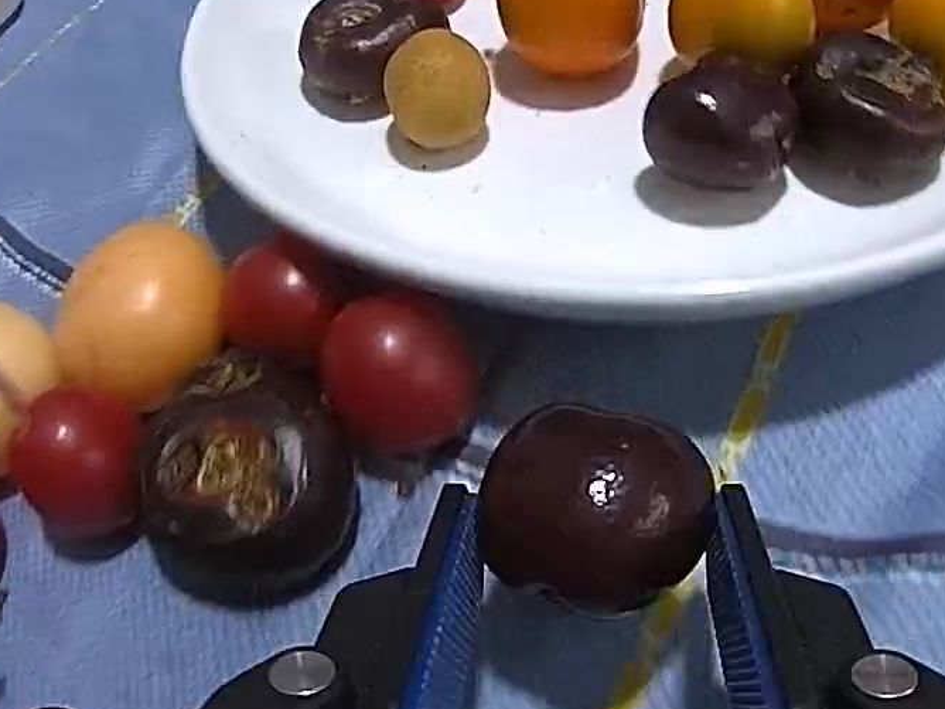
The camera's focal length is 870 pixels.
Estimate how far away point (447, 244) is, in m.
0.19
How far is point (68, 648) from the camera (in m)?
0.14
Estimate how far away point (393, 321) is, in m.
0.15
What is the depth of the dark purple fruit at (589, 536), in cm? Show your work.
Physical size ~ 2.7 cm
Edges: (572, 604), (620, 415)
Size in pixels = sqrt((620 - 572)**2 + (604 - 415)**2) = 195 px
Depth = focal length * physical size / size in pixels = 870 * 2.7 / 195 = 12.0 cm
